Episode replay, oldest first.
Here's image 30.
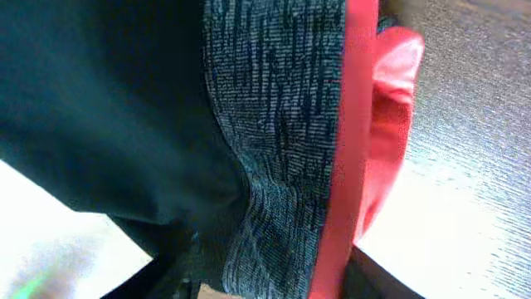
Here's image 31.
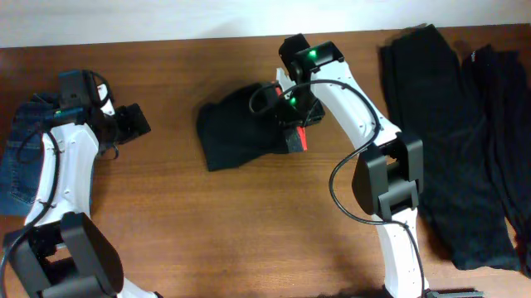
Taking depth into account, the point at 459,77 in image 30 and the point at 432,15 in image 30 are 3.3cm apart.
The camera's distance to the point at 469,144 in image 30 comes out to 14.2cm.
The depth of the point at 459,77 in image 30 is 13.1cm.
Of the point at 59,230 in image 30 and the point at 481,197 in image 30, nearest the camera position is the point at 481,197 in image 30.
